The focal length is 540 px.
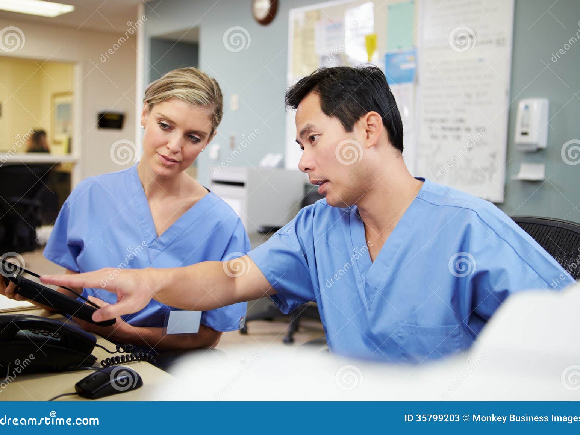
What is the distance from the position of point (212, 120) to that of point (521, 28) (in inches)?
80.4

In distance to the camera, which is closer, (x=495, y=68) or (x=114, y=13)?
(x=495, y=68)

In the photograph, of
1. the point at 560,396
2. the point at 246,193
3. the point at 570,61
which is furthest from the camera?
the point at 246,193

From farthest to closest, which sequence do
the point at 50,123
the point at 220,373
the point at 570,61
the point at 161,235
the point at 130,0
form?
the point at 50,123 > the point at 130,0 > the point at 570,61 > the point at 161,235 > the point at 220,373

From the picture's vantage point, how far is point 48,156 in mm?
7305

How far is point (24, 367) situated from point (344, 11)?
3332 millimetres

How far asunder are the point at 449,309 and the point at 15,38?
7.48 meters

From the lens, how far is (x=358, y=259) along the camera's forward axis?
1.25 meters

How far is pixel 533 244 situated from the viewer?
1046mm

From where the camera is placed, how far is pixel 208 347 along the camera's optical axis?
150cm

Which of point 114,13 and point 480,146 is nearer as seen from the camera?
point 480,146

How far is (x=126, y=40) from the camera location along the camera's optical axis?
25.2ft

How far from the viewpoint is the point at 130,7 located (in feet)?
19.8

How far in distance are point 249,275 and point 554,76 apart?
2.13 metres

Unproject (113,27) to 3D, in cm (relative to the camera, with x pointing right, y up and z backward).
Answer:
(-238, 256, -733)

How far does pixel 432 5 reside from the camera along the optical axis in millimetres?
3216

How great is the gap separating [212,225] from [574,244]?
35.9 inches

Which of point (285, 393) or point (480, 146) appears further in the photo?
point (480, 146)

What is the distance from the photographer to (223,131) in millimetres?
4914

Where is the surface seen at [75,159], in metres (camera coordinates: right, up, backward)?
(-2.97, 0.81, -7.53)

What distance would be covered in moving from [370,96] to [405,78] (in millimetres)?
2295

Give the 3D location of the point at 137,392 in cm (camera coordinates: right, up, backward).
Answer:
(-27, -31, -95)

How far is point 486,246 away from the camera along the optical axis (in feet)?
3.54
